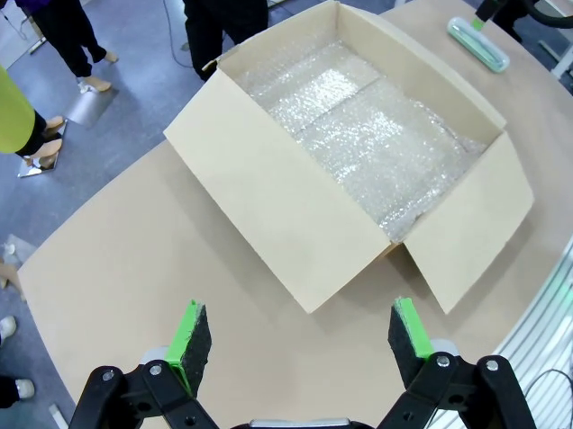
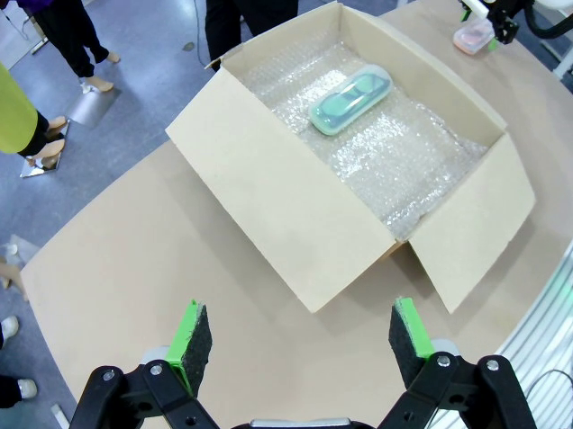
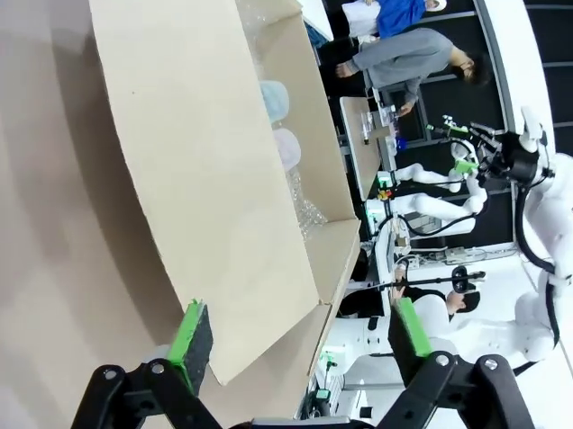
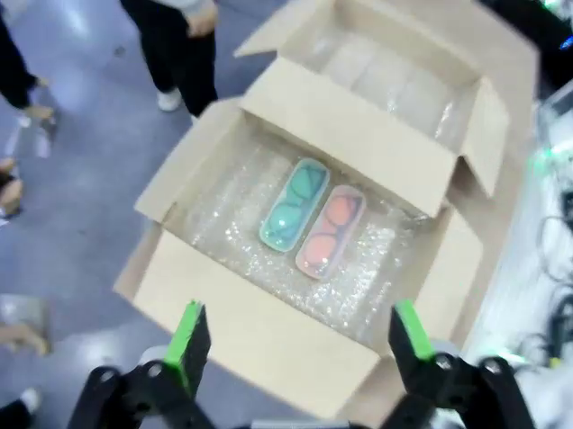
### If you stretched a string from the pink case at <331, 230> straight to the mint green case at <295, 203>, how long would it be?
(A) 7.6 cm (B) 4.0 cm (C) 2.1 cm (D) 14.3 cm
(A) 7.6 cm

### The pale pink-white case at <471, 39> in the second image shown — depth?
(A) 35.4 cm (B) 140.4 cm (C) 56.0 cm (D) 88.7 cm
(C) 56.0 cm

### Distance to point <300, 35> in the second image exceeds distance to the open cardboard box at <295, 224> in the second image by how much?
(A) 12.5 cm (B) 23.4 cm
(A) 12.5 cm

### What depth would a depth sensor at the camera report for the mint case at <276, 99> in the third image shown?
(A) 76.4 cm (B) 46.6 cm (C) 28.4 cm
(B) 46.6 cm

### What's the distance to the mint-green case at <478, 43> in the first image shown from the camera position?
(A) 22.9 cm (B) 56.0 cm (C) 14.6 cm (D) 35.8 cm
(B) 56.0 cm

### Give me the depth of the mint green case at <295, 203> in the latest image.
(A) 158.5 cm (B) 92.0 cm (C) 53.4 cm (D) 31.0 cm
(C) 53.4 cm

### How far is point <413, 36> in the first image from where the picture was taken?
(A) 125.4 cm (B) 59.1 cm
(B) 59.1 cm

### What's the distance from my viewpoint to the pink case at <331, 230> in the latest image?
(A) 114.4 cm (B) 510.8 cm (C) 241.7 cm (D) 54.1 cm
(D) 54.1 cm

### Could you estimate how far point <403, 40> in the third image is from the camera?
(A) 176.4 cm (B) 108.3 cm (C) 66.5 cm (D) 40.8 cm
(A) 176.4 cm

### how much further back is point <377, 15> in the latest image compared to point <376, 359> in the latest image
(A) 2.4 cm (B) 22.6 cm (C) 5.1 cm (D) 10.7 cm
(B) 22.6 cm

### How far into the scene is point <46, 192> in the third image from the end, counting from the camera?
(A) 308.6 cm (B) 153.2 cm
(B) 153.2 cm

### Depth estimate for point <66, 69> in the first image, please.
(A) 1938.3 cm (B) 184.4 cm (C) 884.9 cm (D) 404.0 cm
(B) 184.4 cm

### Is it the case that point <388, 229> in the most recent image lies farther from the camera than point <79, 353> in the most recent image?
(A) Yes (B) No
(B) No

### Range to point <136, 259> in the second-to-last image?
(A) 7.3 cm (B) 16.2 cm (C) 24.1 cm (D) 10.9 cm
(C) 24.1 cm

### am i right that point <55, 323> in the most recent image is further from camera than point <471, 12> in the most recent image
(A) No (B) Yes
(B) Yes

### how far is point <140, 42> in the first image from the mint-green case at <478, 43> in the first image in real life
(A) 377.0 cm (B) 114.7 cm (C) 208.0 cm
(C) 208.0 cm

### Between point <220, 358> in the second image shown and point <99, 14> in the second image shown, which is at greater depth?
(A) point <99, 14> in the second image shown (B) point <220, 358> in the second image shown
(A) point <99, 14> in the second image shown

